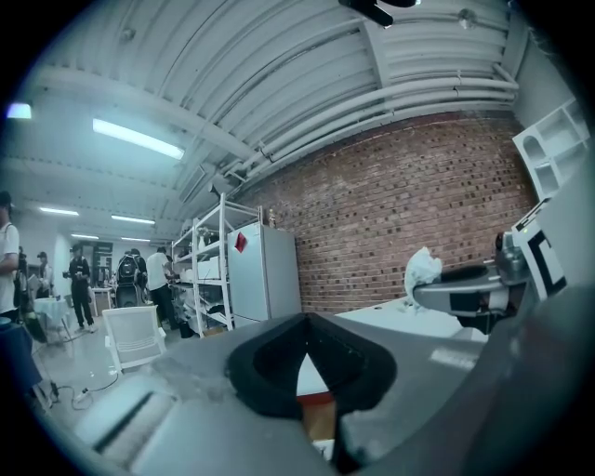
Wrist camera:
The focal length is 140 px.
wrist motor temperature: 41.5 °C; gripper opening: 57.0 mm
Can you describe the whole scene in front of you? You are in a large indoor workspace with a white ceiling, exposed pipes and long bright lights, and a brick wall on the right. Several people are standing on the left, near a chair and white shelving. Another robotic-looking arm is holding something white and crumpled on the right, and part of a dark gripper fills the bottom of the view.
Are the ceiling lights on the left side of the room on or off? The ceiling lights on the left are on.
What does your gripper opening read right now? Your gripper opening reads 57.0 mm.
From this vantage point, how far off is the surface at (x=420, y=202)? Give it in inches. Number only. 38.0
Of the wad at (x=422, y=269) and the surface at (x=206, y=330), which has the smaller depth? wad at (x=422, y=269)
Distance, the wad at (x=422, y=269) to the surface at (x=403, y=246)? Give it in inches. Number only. 45.4
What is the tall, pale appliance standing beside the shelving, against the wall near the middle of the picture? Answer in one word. Refrigerator
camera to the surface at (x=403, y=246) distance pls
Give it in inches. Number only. 40.9
